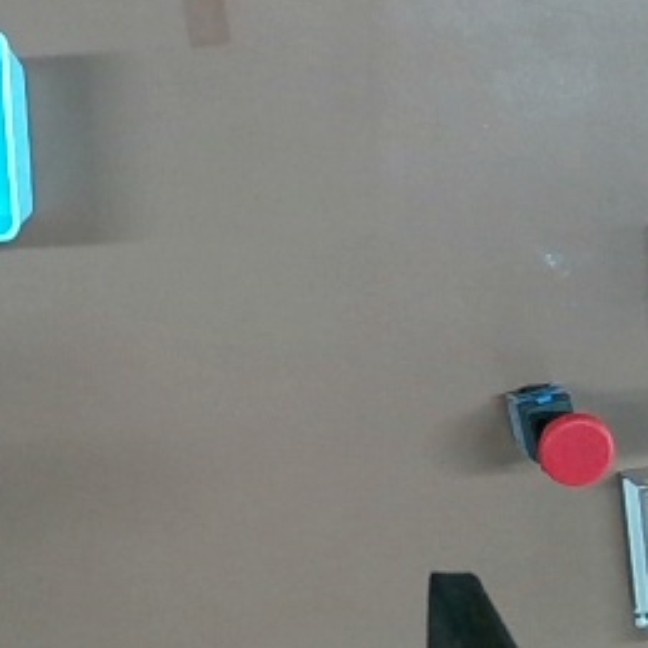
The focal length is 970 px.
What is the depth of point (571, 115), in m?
0.559
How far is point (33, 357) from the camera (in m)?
0.575
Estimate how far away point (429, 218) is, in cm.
56.5
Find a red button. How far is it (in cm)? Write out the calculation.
Position in the image: (576, 442)
Edge pixels: (539, 449), (614, 449)
Apparent size = 614 − 539 = 75 px
Physical size ≈ 3.8 cm
Depth = focal length × physical size ÷ apparent size = 970 × 3.8 ÷ 75 = 49.1 cm
